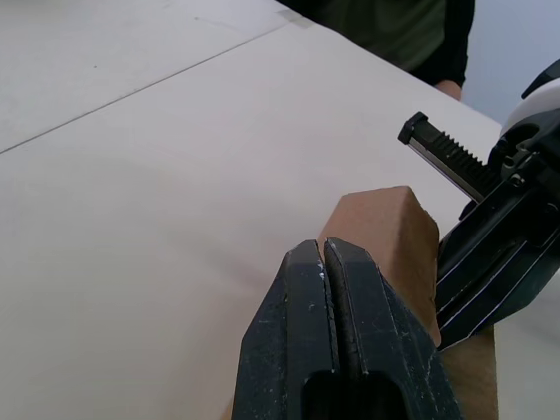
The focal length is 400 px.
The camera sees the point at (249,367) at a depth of 0.060 m.
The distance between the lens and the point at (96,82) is 0.301 m.
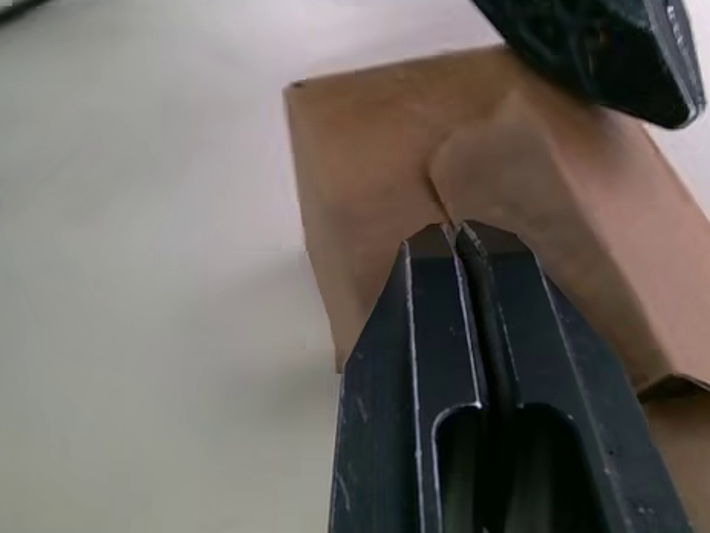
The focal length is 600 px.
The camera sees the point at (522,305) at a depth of 0.071 m.
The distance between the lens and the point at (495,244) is 0.089 m.
